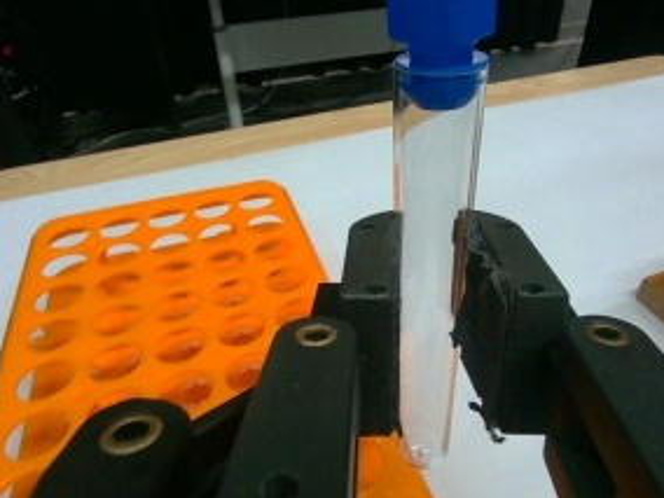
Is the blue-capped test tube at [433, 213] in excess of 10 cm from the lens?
No
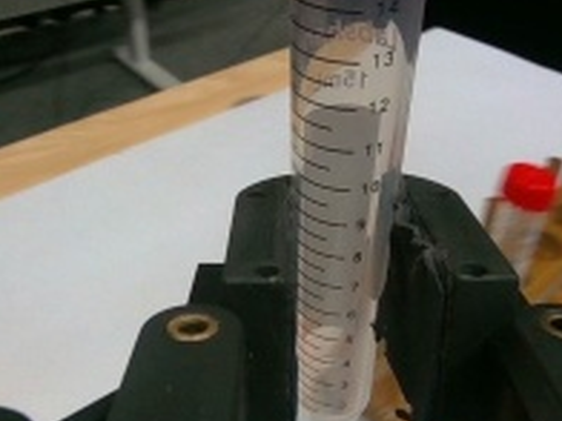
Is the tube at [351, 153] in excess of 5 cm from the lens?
Yes
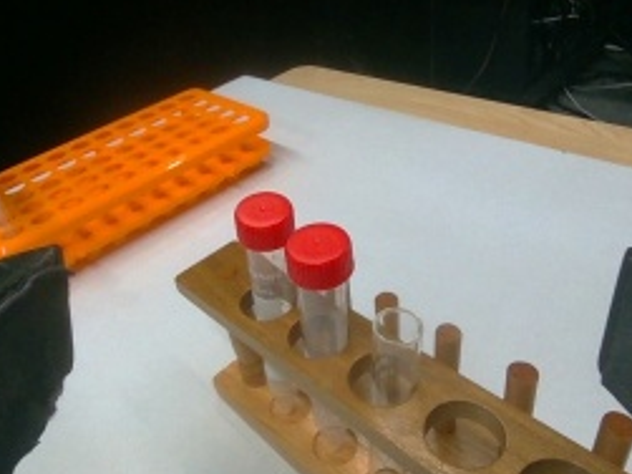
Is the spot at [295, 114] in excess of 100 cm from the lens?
No
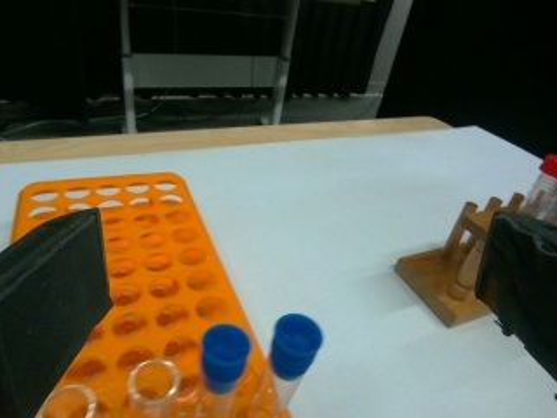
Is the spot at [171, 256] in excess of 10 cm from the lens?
Yes
